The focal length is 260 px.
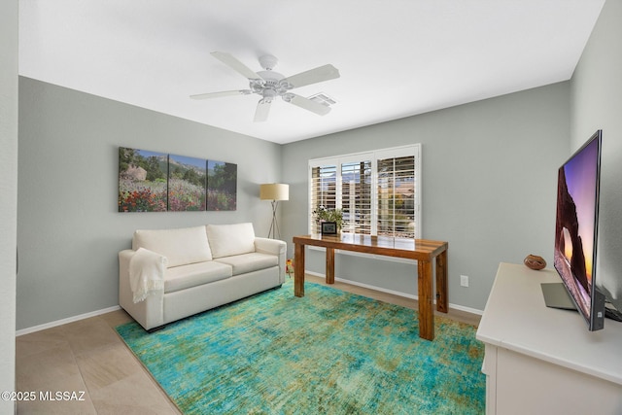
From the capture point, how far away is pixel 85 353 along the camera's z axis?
2.11 metres

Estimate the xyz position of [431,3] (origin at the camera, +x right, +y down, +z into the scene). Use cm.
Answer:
(71, -119, 152)

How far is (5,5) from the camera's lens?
73cm

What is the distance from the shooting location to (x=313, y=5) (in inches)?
60.7

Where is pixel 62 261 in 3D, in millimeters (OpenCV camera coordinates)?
(-2501, 548, 2613)

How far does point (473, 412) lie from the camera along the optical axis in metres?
1.51

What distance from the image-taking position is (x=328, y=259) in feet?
13.1

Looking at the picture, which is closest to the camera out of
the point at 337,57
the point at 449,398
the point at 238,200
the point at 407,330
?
the point at 449,398

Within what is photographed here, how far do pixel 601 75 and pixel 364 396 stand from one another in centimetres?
246

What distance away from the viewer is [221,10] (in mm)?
1580

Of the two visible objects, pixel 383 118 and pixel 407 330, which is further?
pixel 383 118

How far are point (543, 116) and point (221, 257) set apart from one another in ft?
12.9

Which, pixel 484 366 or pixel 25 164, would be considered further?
pixel 25 164

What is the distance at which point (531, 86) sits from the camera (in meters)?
2.55

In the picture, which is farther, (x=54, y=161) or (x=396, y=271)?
(x=396, y=271)

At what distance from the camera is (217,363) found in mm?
1977

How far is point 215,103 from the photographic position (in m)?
2.99

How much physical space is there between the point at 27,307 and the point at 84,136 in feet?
5.67

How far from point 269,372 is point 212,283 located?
52.2 inches

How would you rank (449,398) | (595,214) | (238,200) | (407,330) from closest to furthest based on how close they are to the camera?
(595,214)
(449,398)
(407,330)
(238,200)

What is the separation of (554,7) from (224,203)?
3.87 m

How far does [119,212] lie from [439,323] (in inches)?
146

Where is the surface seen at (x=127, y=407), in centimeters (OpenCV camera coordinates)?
(-110, 120, 156)
